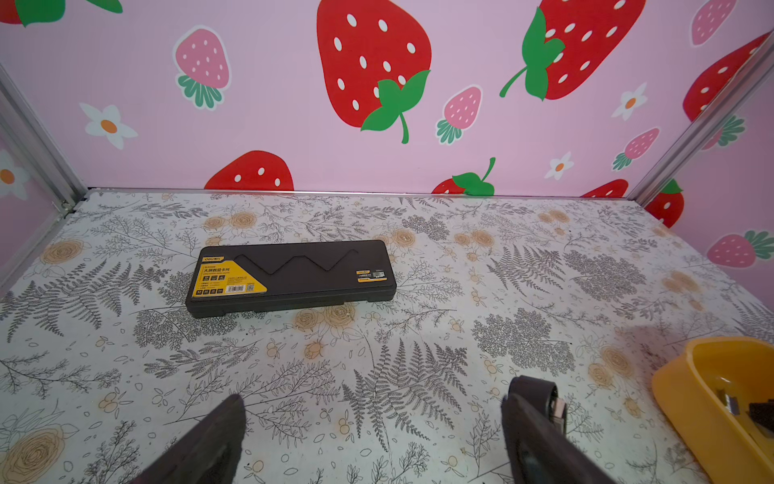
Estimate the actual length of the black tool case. around 24.5 cm
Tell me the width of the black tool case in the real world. around 8.8 cm
